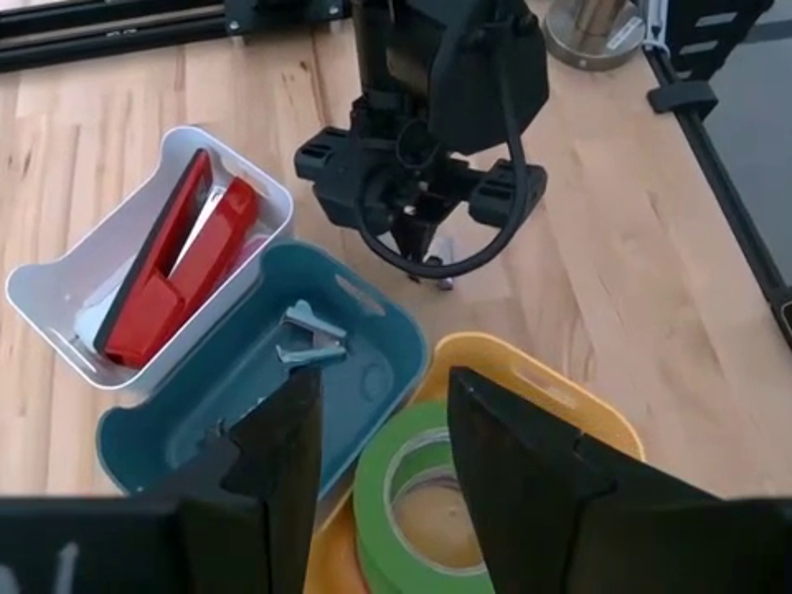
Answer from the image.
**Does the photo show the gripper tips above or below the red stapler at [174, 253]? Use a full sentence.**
The gripper tips appear below the red stapler at [174, 253] in the photo.

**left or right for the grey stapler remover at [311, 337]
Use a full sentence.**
To reach the grey stapler remover at [311, 337], the hand has to go left.

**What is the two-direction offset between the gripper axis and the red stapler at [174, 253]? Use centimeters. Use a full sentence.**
The alignment correction needed for the red stapler at [174, 253] in the gripper's frame is 13.6cm to the left and 4.7cm down.

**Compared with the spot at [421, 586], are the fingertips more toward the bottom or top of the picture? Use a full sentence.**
The fingertips are closer to the top edge than the spot at [421, 586].

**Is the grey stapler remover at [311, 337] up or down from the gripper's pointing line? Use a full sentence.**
In the gripper frame, the vertical direction toward the grey stapler remover at [311, 337] is down.

